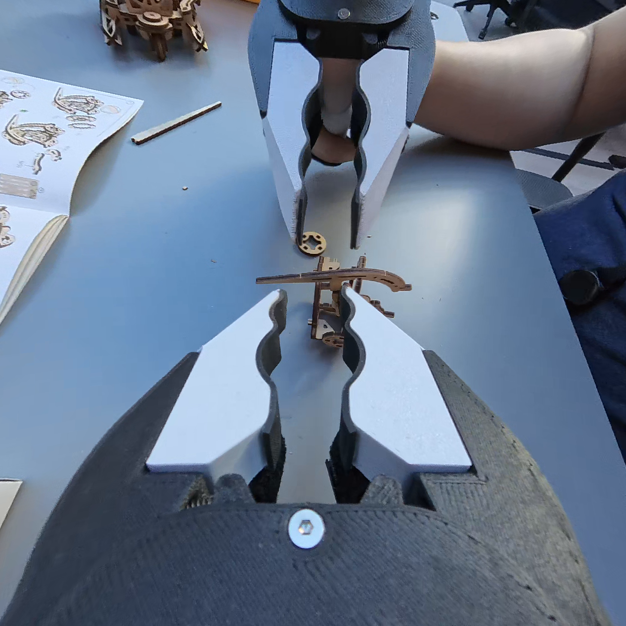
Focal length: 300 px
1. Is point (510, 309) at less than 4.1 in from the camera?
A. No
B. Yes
A
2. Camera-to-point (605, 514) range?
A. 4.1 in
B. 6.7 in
B
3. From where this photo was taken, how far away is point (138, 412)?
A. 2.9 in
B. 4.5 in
A
